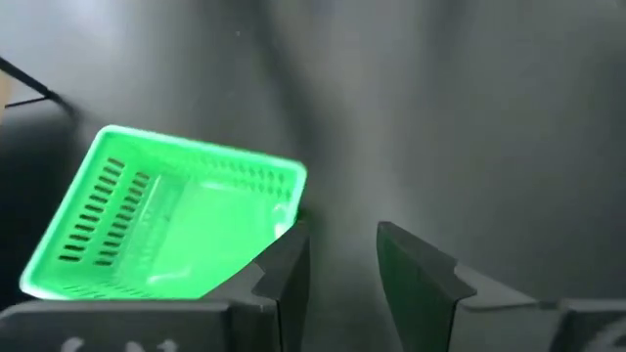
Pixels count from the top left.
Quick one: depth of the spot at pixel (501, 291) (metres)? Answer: about 0.06 m
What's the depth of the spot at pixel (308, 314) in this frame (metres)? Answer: about 0.22 m
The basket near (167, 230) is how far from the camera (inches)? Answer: about 10 in
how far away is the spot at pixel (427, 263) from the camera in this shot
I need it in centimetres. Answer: about 7 cm
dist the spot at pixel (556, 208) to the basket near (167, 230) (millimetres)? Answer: about 284 mm
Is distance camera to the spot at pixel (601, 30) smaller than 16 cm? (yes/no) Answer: no
